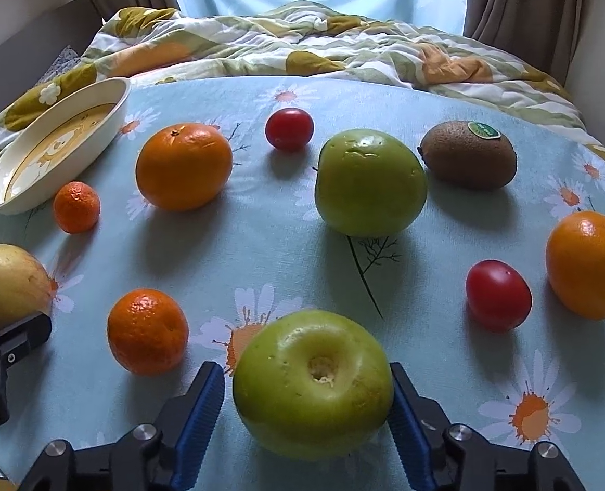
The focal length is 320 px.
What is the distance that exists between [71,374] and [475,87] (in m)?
0.885

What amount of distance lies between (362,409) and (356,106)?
0.761 feet

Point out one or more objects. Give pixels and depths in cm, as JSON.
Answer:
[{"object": "glossy green apple", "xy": [313, 384], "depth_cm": 8.5}]

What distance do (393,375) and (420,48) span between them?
0.814 m

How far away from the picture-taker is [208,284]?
0.513 feet

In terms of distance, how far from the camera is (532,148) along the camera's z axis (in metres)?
0.213

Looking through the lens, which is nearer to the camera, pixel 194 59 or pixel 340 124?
pixel 340 124

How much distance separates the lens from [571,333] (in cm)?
12.2

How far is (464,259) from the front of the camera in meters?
0.154

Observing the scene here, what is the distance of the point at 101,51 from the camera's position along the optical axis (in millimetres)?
809

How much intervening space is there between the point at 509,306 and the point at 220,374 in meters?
0.122

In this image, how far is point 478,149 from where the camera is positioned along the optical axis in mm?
160

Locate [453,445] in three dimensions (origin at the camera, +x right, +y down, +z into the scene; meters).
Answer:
(0.039, 0.049, 0.063)

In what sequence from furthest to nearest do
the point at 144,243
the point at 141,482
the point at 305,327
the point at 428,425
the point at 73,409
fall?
the point at 144,243 → the point at 73,409 → the point at 305,327 → the point at 428,425 → the point at 141,482

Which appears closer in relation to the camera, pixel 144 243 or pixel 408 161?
pixel 408 161

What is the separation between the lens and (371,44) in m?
0.778

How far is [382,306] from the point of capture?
0.143 m

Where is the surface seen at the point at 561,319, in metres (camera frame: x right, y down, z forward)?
(0.141, 0.034, 0.128)
